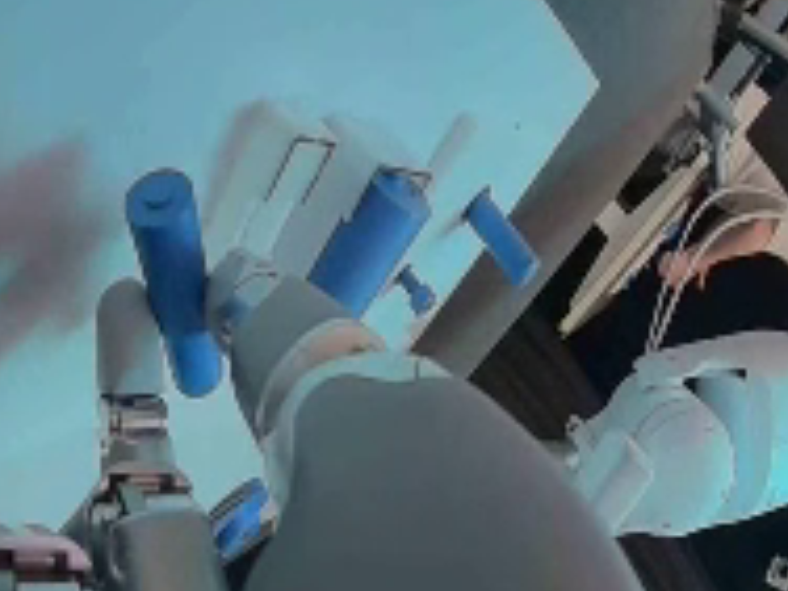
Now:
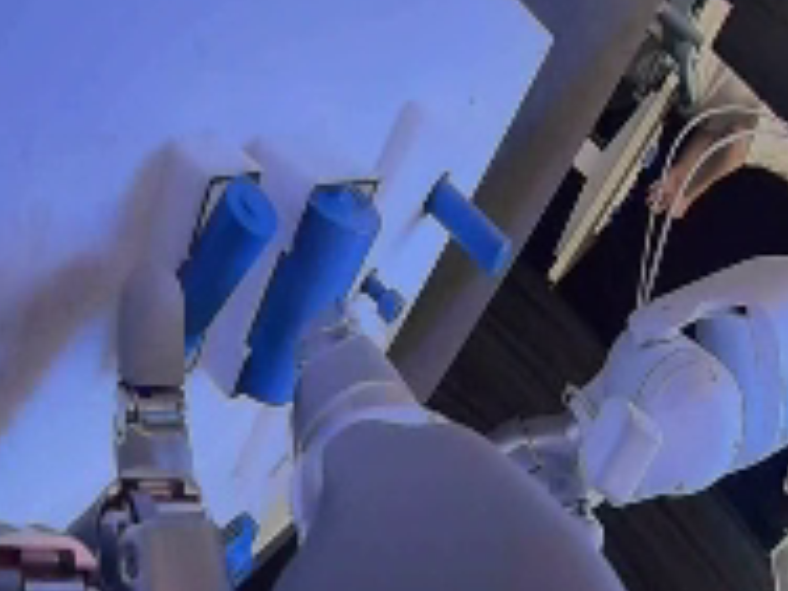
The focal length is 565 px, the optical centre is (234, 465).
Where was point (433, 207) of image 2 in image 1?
[472, 217]
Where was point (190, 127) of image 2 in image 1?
[281, 91]
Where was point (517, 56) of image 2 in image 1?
[563, 95]
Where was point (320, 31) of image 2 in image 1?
[400, 32]
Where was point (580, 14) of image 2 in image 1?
[625, 72]
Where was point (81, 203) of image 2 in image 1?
[184, 128]
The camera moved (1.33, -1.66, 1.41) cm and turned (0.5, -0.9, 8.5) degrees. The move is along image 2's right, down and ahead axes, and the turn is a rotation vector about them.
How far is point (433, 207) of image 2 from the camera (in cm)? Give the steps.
Match in image 1: (472, 217)
Lens distortion: too large to triangulate
Depth by eye ≈ 24.2 cm
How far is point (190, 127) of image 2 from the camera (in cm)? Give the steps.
Match in image 1: (281, 91)
Lens distortion: too large to triangulate
Depth by eye ≈ 12.2 cm
